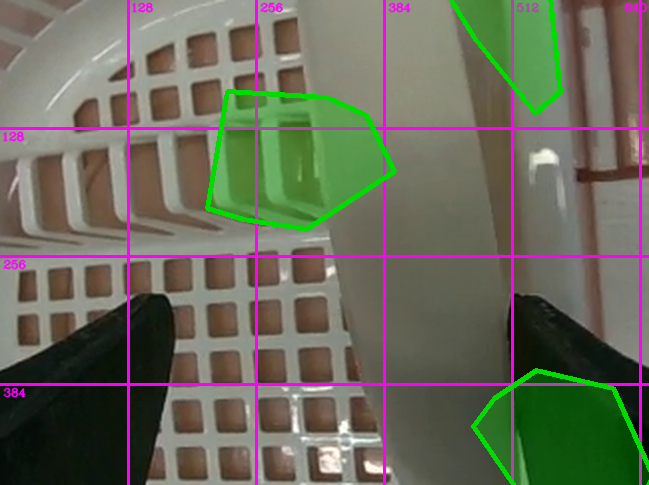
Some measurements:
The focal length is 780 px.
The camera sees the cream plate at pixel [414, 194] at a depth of 14.1cm.
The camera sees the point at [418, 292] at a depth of 14.3cm.
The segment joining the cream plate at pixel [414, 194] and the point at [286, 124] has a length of 18.6cm.
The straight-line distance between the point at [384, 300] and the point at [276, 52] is 22.2cm.
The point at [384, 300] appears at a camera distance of 14.5cm.
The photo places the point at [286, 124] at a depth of 32.0cm.
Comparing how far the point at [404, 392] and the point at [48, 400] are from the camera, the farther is the point at [404, 392].
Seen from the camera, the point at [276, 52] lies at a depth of 34.3cm.
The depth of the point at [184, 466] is 37.1cm.
